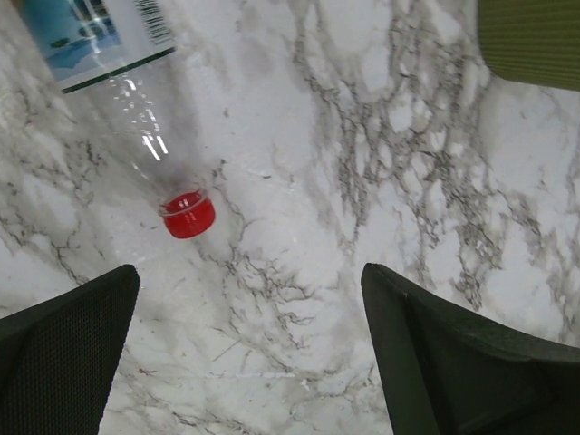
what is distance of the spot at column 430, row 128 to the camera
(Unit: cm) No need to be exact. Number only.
33
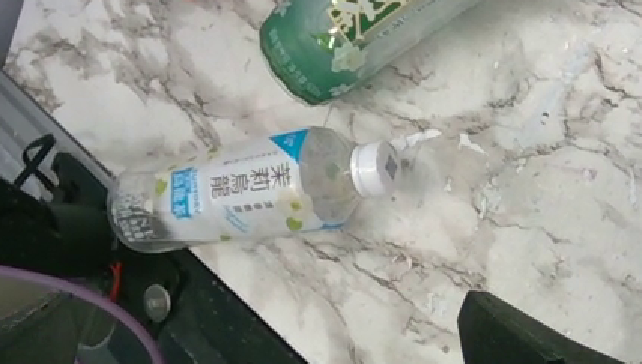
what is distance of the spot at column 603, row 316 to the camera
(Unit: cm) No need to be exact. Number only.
32
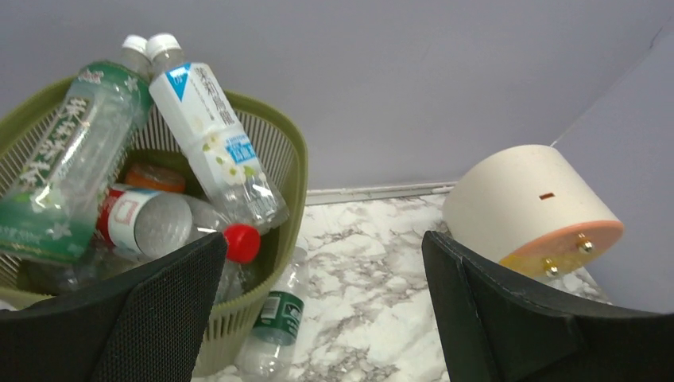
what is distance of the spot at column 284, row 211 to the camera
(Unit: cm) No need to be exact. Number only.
34
